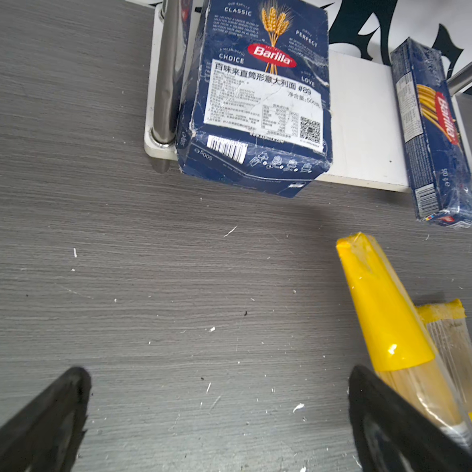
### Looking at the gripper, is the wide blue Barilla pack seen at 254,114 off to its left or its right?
right

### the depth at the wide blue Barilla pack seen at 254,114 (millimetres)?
245

